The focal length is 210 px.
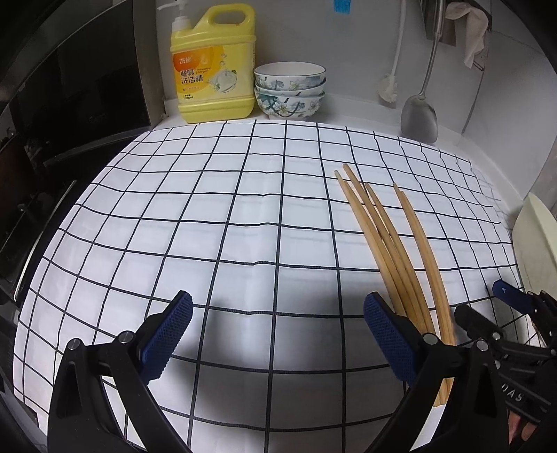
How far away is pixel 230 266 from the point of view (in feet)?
0.523

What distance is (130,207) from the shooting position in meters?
0.193

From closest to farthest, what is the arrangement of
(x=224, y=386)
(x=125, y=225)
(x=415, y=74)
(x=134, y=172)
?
(x=224, y=386) → (x=125, y=225) → (x=134, y=172) → (x=415, y=74)

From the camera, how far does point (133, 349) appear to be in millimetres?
57

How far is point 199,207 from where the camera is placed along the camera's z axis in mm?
198

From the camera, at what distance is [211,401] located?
9.5 centimetres

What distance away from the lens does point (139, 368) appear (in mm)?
52

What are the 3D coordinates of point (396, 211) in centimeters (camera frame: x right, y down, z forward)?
(12.9, -2.3, 20.7)

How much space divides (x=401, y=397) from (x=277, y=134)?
328mm

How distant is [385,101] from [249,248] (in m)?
0.433

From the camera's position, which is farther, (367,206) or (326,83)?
(326,83)

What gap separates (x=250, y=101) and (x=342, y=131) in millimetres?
162

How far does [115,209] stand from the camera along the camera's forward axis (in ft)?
0.620

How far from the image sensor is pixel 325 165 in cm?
25.0

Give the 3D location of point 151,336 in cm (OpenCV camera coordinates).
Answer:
(-5.0, 4.1, 6.7)

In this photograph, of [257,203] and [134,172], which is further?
[134,172]

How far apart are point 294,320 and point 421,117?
0.410m

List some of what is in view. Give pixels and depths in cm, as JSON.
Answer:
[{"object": "white checked cloth", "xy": [216, 216], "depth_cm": 19.1}, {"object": "metal spatula", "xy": [419, 115], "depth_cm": 29.1}, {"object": "yellow detergent jug", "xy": [212, 66], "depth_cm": 24.7}, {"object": "brush", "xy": [390, 90], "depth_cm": 32.4}]
